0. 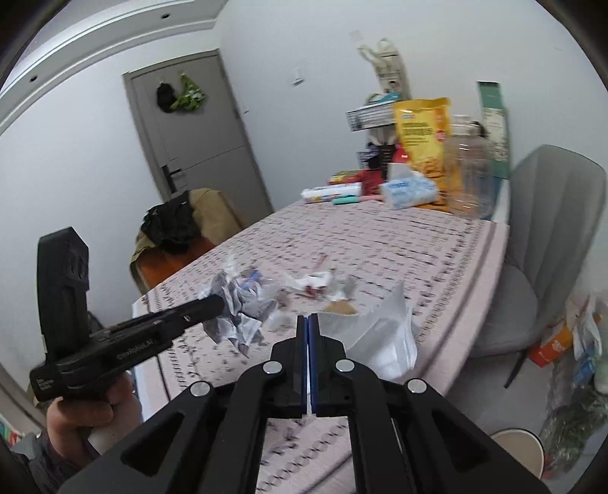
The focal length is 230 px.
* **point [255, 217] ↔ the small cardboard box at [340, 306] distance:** 1.93m.
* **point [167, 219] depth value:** 0.84m.
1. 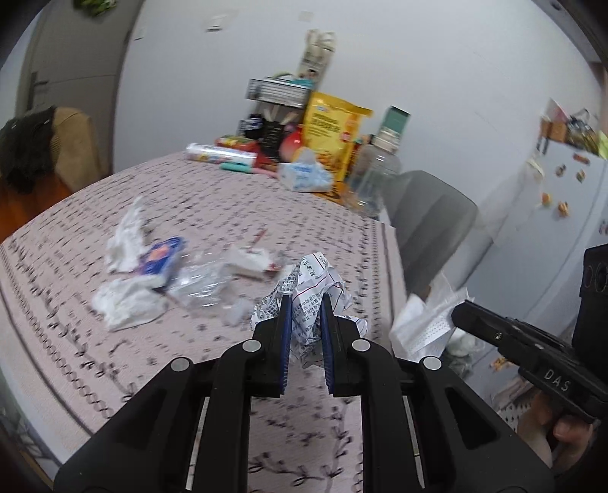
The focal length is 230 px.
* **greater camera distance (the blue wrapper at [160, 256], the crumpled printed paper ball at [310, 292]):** The blue wrapper.
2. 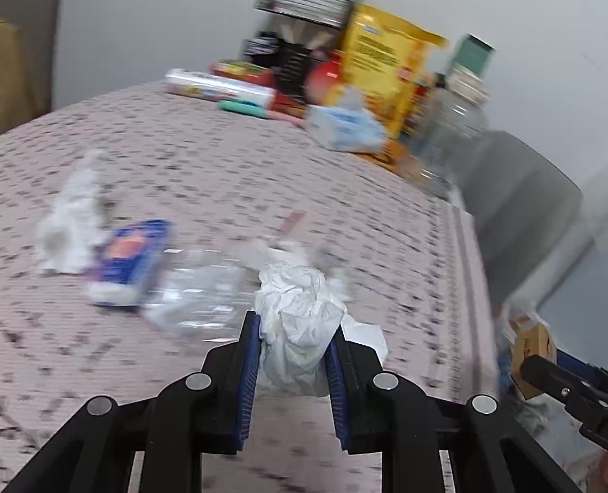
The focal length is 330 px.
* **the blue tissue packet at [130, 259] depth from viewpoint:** 0.20m.
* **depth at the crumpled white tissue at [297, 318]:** 0.11m.
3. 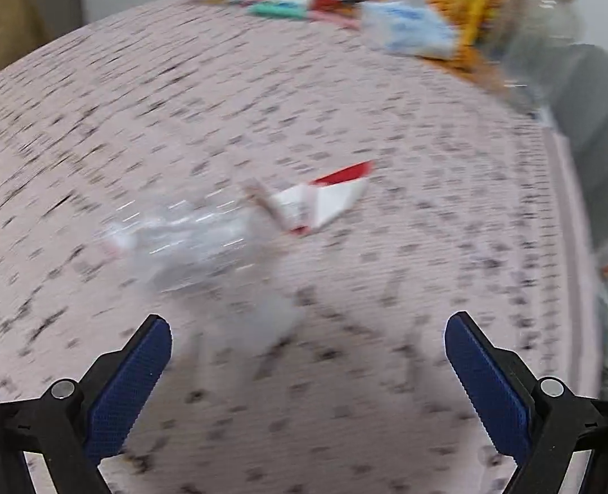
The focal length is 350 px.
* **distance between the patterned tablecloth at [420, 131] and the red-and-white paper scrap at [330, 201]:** 0.14m.
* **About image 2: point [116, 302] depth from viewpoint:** 0.19m.
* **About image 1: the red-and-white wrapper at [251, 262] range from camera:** 0.30m.
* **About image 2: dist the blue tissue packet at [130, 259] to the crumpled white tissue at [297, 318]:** 0.15m.
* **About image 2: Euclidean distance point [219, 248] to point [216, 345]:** 0.10m.
